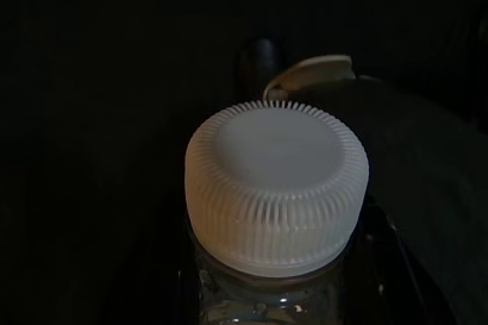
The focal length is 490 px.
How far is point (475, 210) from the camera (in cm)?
12.8
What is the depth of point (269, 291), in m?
0.07
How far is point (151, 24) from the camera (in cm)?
57.0
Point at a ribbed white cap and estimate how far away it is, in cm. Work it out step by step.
Location: (276, 170)
Edges: (186, 189), (366, 189)
Span in pixels = 366 - 186 = 180 px
Real span ≈ 2.8 cm
Depth = focal length * real span / span in pixels = 490 * 2.8 / 180 = 7.6 cm
